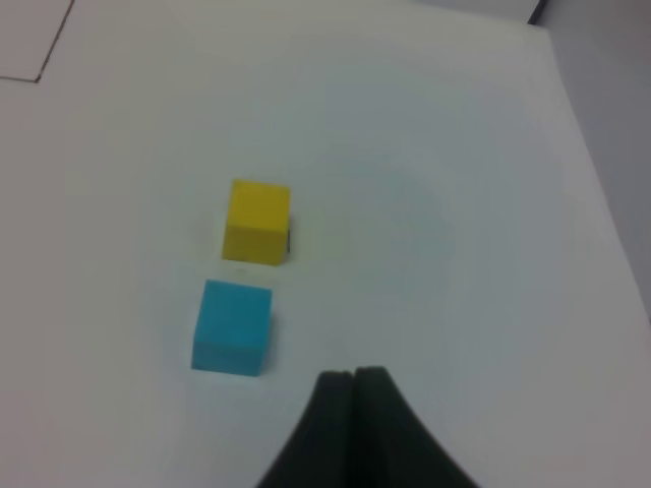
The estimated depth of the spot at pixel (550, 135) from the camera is 59 centimetres.
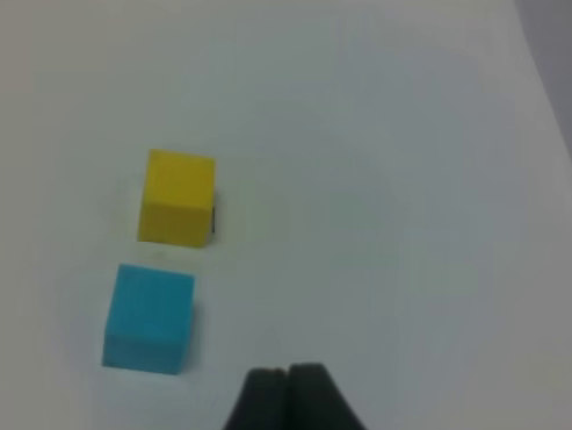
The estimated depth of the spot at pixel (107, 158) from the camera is 45 centimetres.
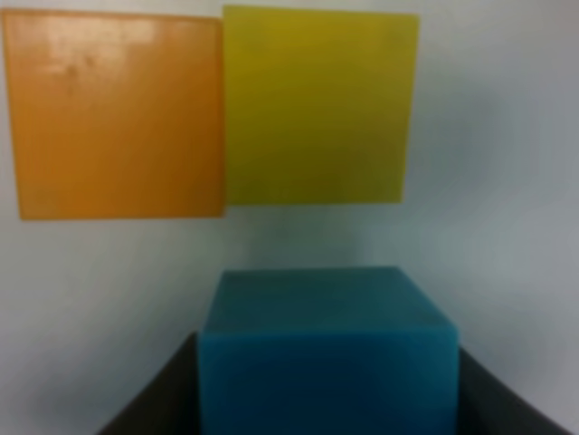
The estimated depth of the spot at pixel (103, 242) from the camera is 15 centimetres.
